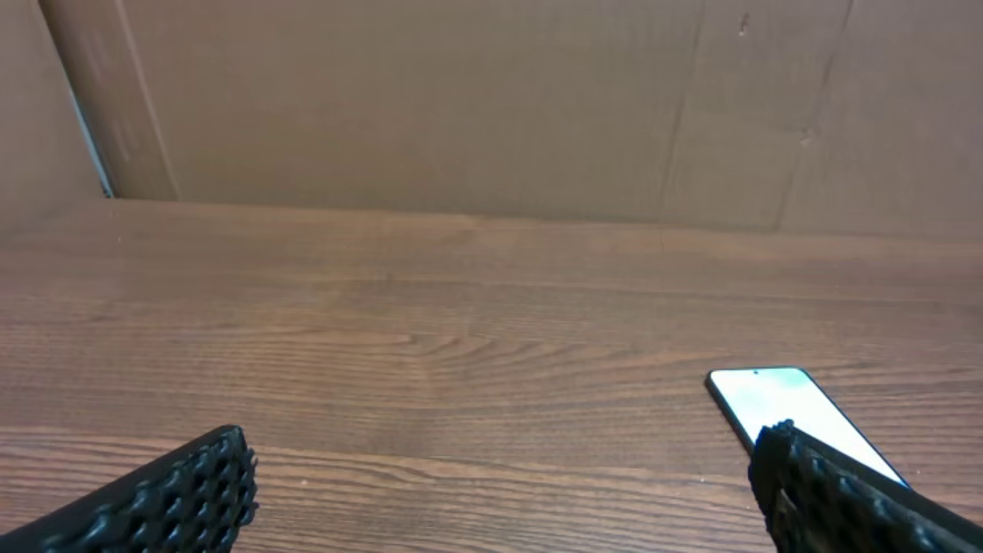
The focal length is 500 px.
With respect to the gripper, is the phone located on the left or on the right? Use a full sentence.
For alignment with the phone, the direction of travel is right.
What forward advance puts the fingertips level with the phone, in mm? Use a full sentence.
In the pointing direction, the distance still to close between the jaws and the phone is 198 millimetres.
